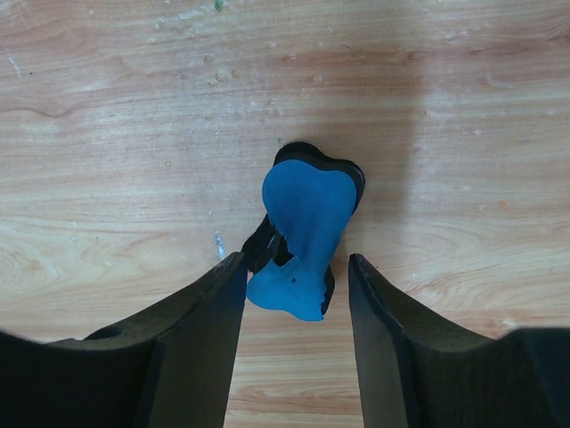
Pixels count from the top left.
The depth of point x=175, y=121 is 17cm.
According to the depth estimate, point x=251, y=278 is 16cm from the camera.
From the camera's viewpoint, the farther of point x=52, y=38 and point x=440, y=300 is point x=440, y=300.
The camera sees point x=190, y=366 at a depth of 8cm.
